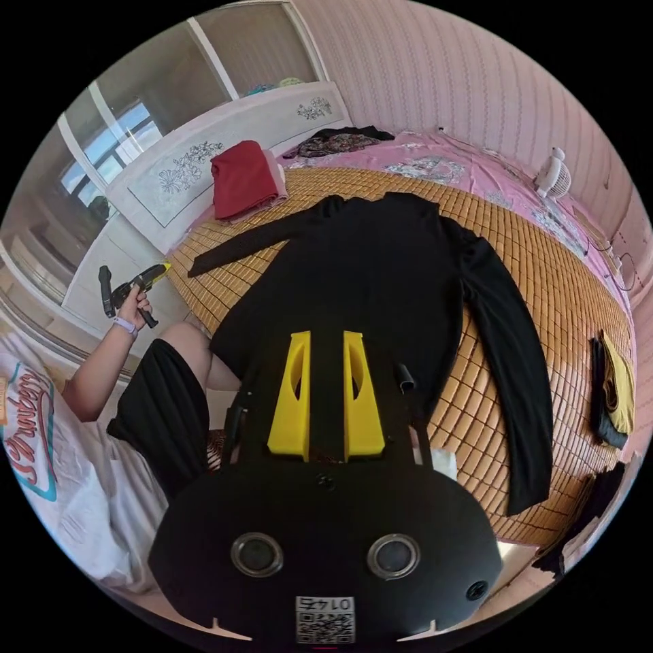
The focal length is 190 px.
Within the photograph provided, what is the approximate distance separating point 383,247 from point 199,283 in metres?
0.507

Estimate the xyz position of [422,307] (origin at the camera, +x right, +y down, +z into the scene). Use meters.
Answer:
(0.155, -0.043, 0.293)

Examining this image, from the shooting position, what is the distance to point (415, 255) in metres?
0.337

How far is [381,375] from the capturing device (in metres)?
0.085

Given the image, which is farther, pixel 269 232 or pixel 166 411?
pixel 269 232

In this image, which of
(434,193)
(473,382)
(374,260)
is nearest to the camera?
(473,382)

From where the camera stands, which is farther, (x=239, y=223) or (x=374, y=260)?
(x=239, y=223)

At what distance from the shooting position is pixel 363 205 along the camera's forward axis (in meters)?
0.427

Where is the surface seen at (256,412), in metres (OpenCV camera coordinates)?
(-0.028, 0.031, 0.069)

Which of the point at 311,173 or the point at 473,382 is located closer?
the point at 473,382

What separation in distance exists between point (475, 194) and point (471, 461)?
71.1cm

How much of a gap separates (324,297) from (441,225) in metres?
0.329

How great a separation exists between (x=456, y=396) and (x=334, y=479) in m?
0.265

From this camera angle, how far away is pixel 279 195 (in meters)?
0.517

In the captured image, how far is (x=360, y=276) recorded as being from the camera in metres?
0.344

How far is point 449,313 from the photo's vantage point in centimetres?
27.6

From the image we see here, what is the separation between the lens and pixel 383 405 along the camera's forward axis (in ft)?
0.235

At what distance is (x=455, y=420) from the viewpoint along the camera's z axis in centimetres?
21.8

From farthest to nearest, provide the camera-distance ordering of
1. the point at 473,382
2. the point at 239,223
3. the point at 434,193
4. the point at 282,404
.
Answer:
the point at 239,223, the point at 434,193, the point at 473,382, the point at 282,404

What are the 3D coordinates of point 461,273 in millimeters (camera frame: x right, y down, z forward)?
(248, -112, 296)

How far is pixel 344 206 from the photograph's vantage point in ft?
1.432

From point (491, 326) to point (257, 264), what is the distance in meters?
0.507

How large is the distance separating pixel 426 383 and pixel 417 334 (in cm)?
7.7
